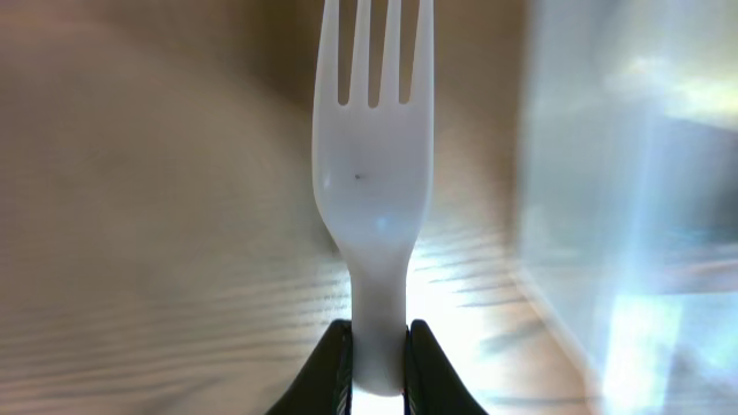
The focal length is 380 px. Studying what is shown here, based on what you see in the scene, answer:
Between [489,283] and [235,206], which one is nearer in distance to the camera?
[235,206]

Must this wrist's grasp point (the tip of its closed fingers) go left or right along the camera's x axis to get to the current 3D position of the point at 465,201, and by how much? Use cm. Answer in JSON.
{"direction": "right", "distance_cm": 4.8}

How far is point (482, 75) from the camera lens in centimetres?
17.0

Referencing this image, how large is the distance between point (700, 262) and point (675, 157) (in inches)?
2.62

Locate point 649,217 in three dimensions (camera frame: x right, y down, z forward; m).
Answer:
(0.148, 0.005, 0.198)

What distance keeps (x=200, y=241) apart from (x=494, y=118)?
0.500 ft

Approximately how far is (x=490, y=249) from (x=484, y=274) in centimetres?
1.5

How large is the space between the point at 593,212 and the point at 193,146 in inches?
7.87

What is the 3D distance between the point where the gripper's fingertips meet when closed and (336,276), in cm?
9.8

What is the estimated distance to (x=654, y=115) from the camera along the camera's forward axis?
0.182 metres

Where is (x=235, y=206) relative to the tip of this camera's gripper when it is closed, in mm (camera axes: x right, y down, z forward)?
(-63, -34, 82)

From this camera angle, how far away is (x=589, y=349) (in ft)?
0.718

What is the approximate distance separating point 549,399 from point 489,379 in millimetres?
43

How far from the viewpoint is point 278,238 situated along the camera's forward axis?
0.183 m

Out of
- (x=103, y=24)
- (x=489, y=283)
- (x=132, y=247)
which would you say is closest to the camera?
(x=103, y=24)

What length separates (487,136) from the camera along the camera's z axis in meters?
0.178

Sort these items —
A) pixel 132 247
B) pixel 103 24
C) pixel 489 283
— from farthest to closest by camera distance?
pixel 489 283
pixel 132 247
pixel 103 24

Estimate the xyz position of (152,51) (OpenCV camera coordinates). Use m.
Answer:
(-0.092, -0.066, 0.156)

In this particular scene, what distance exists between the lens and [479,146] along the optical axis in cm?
17.9

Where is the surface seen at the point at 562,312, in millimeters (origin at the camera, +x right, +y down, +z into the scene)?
(107, 59, 210)

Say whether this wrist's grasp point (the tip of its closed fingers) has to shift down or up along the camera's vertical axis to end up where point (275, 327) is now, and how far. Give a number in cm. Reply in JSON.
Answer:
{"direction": "down", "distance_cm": 2.9}

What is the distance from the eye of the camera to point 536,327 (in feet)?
0.693

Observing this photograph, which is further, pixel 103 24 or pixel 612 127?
pixel 612 127

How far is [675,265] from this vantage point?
0.681 ft

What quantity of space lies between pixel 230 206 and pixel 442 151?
10.4 centimetres

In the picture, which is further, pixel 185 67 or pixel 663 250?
pixel 663 250

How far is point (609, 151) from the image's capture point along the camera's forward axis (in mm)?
185
